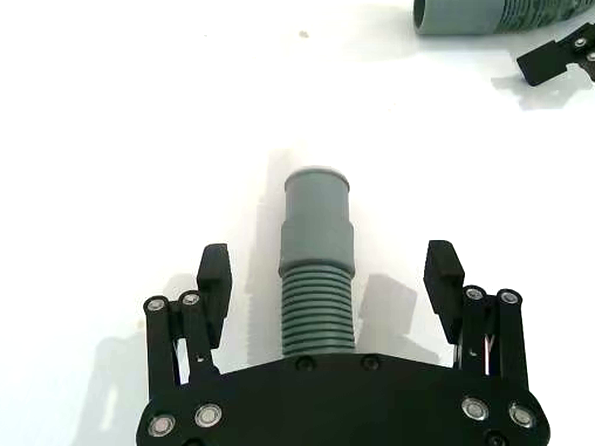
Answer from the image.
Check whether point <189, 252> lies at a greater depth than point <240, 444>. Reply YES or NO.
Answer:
YES.
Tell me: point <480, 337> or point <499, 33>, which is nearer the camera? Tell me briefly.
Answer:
Looks like point <480, 337>.
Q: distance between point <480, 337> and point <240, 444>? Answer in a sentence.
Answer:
The distance is about 7.4 centimetres.
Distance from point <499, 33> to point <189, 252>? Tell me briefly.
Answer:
approx 21.0 centimetres
